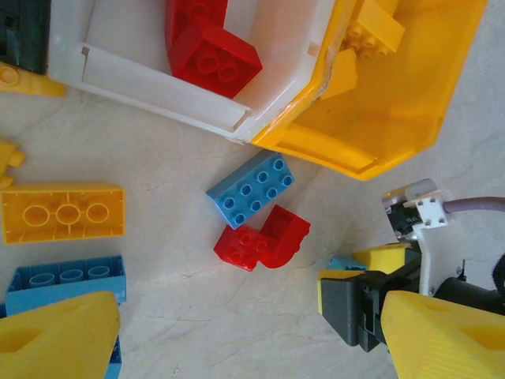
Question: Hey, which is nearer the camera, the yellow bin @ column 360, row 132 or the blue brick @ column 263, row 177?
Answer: Between the yellow bin @ column 360, row 132 and the blue brick @ column 263, row 177, the one more in the foreground is the blue brick.

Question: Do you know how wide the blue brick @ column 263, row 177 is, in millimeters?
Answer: The blue brick @ column 263, row 177 has a width of 34 millimeters.

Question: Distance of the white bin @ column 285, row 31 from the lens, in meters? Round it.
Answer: The z-distance from the camera to the white bin @ column 285, row 31 is 0.18 meters.

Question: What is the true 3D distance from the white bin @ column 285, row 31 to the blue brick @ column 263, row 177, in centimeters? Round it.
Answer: A string stretched from the white bin @ column 285, row 31 to the blue brick @ column 263, row 177 would measure 10 centimeters.

